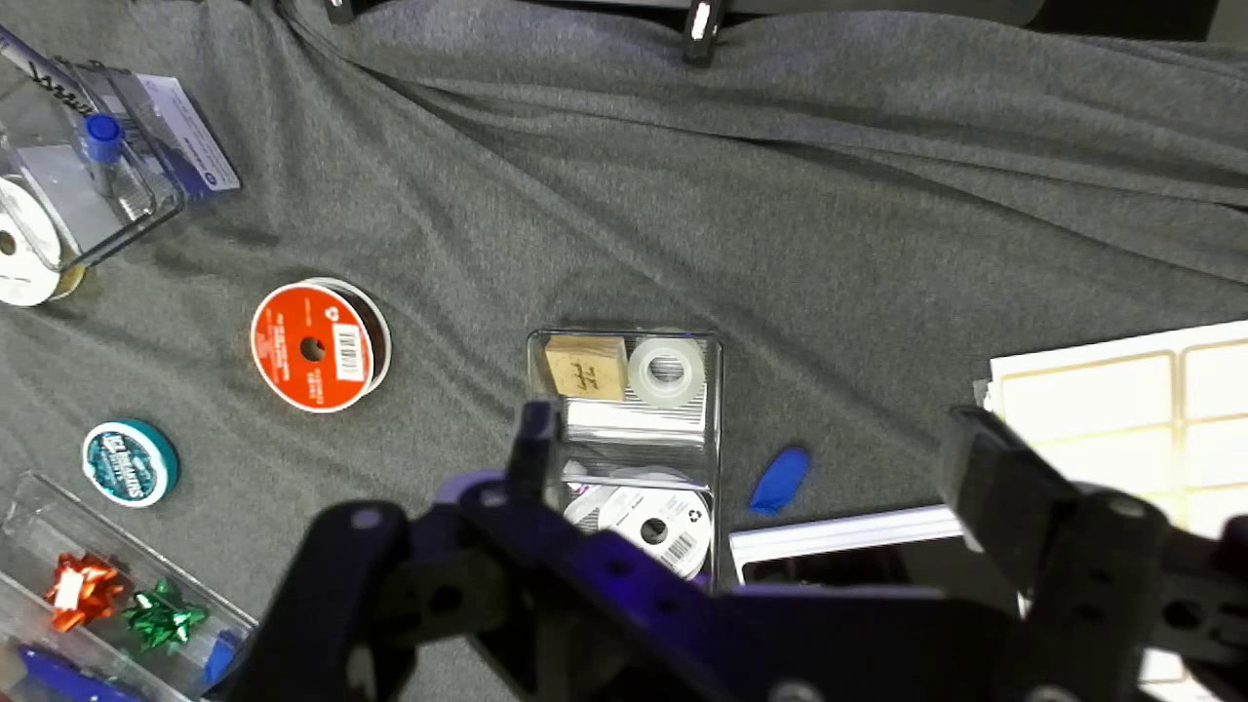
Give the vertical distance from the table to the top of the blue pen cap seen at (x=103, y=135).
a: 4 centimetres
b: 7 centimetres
b
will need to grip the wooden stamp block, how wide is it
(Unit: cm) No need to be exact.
5 centimetres
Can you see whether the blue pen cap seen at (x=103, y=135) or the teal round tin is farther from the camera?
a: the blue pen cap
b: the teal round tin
b
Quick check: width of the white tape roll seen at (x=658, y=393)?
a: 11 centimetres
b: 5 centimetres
b
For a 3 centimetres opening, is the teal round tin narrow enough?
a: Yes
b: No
b
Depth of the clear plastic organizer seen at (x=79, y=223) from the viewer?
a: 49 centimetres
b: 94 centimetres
a
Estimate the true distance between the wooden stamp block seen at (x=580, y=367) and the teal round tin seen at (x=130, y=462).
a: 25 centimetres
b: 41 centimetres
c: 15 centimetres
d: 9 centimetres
b
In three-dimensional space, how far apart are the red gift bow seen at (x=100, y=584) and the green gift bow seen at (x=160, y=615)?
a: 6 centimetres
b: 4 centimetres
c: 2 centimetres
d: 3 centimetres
a
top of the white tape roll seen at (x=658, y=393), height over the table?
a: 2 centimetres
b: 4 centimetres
a
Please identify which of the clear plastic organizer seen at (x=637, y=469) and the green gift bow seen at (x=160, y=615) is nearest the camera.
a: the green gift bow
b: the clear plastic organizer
b
